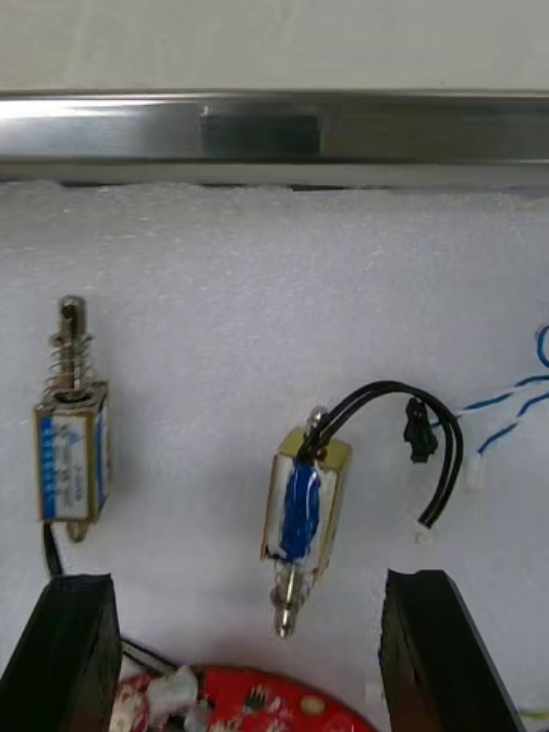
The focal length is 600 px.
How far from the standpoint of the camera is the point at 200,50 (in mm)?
122

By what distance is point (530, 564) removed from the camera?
0.553ft

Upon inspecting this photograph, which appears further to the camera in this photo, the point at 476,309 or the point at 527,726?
the point at 527,726

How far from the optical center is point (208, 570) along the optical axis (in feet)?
0.544

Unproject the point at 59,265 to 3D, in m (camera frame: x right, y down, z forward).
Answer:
(-0.050, -0.024, 0.136)

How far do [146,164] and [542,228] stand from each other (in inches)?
3.58

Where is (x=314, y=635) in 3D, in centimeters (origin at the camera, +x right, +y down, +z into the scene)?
(1.1, 7.5, 17.5)

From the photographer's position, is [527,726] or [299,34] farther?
[527,726]

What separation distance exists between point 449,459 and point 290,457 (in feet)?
0.138

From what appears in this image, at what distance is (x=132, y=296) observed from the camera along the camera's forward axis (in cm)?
13.9

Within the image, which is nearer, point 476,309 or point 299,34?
point 299,34

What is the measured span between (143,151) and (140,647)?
13.8cm

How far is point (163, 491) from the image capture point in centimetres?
15.7

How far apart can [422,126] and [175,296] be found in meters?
0.067

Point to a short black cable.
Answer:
(452, 445)

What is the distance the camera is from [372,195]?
133 mm

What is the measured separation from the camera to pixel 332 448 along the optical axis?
0.495 feet

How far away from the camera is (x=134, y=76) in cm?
12.4
